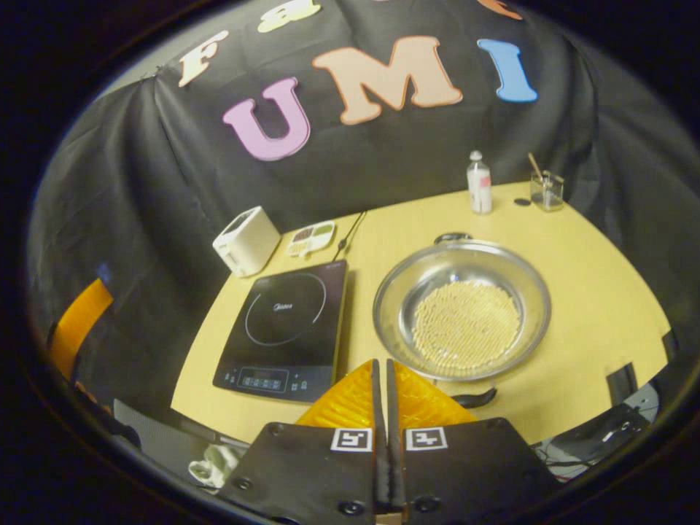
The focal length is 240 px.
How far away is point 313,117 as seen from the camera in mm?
566

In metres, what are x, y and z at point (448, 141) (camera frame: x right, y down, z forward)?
(0.287, -0.423, 0.580)

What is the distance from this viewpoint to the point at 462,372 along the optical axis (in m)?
0.266

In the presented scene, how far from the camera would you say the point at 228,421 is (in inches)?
12.80

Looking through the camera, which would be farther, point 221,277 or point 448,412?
point 221,277

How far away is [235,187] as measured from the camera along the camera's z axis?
68.3 centimetres

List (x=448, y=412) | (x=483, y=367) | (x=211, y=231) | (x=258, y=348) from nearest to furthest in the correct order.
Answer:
(x=448, y=412) → (x=483, y=367) → (x=258, y=348) → (x=211, y=231)

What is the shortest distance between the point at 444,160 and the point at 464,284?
1.574 feet

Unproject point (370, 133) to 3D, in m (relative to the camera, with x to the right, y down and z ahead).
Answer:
(0.049, -0.436, 0.596)

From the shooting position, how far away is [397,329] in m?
0.353

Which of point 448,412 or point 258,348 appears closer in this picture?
point 448,412

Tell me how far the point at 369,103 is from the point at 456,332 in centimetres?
69.0

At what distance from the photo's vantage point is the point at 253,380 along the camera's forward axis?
329 mm

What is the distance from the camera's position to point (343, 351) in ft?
1.260

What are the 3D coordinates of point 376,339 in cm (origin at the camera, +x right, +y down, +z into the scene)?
(4.4, 15.1, 38.3)

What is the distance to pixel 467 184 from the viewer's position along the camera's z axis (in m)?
0.671

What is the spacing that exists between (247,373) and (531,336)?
1.523 feet

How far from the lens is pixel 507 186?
66.3 cm

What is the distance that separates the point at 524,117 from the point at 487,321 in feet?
2.424

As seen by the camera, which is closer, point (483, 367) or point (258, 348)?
point (483, 367)

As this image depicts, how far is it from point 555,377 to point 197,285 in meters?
1.157

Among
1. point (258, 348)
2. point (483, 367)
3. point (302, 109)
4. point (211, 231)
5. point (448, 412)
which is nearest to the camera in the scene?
point (448, 412)

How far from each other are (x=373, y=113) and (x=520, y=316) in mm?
679
